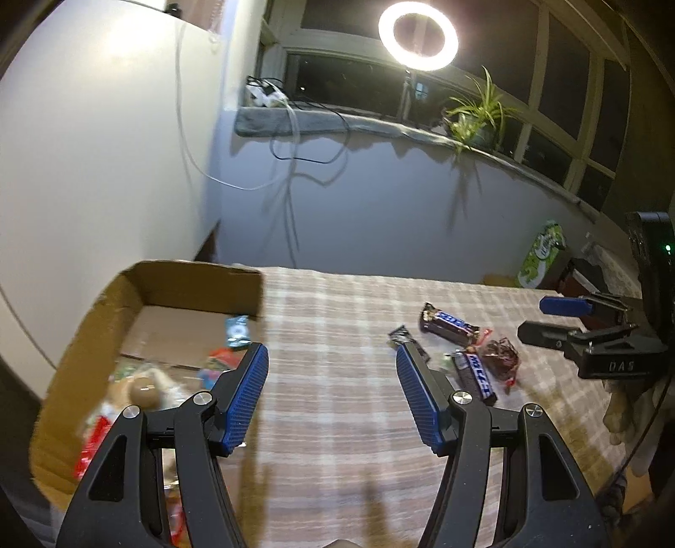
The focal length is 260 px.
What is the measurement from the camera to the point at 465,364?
0.232 metres

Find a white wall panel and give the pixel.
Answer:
(85,169)

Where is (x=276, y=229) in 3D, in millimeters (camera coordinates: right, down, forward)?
(-166, -149, 741)

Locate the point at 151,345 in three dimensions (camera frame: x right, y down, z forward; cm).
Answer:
(-18.5, 6.7, 21.0)

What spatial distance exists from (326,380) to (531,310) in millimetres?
384

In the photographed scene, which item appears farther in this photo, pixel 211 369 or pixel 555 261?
pixel 555 261

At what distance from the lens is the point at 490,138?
1.901 ft

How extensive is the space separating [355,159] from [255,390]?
0.648 meters

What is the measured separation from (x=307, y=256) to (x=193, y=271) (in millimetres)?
572

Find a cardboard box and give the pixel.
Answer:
[80, 333]

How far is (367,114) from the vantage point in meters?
1.180

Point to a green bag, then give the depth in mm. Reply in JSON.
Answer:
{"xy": [542, 255], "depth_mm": 738}

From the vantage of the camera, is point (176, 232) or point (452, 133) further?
point (452, 133)

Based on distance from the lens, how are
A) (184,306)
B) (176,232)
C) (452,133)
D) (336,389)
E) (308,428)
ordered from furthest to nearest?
(452,133), (176,232), (184,306), (336,389), (308,428)

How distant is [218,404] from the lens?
74 millimetres

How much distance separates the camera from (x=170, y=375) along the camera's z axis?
0.194 meters

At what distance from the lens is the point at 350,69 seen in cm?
101.8

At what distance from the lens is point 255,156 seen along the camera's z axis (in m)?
0.603

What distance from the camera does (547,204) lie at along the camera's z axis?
69.9 centimetres

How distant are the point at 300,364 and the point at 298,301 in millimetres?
88

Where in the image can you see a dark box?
(580, 274)
